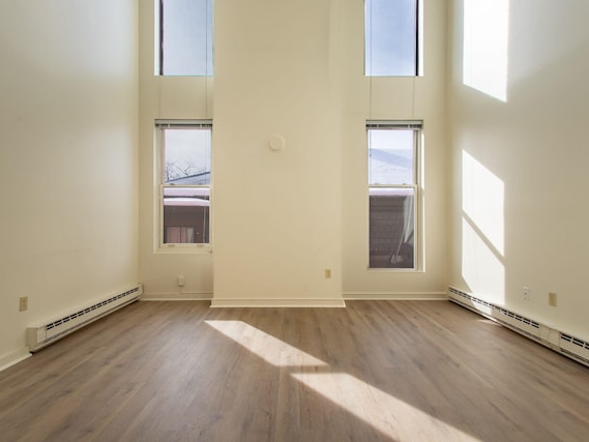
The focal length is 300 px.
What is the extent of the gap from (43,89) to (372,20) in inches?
155

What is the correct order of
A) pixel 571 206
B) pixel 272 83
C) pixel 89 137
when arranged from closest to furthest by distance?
pixel 571 206
pixel 89 137
pixel 272 83

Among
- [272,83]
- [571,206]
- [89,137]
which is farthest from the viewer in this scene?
[272,83]

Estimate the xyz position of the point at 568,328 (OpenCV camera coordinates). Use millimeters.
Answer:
(2097, 824, 2292)

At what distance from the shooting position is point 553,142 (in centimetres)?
244

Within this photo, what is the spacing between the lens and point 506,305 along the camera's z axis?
2.94 m

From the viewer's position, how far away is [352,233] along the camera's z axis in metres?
4.05

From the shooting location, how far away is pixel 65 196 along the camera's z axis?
8.74ft

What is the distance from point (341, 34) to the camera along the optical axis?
3.79 m

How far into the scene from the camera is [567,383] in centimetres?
190

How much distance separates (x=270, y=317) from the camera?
320 cm

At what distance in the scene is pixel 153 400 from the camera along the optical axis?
1.69m

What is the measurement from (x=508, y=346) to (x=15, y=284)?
3.87 metres

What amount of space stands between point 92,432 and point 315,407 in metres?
1.11

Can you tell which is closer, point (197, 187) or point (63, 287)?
point (63, 287)

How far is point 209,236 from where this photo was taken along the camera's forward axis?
13.5 ft

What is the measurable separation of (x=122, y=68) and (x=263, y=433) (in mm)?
4083

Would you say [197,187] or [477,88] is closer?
[477,88]

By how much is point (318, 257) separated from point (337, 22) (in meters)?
2.93

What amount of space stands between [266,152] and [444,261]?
277cm

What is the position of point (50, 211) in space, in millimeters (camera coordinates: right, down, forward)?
(-2050, -78, 2493)

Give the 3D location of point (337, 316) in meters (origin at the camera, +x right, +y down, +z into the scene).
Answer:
(0.48, 1.04, 3.27)
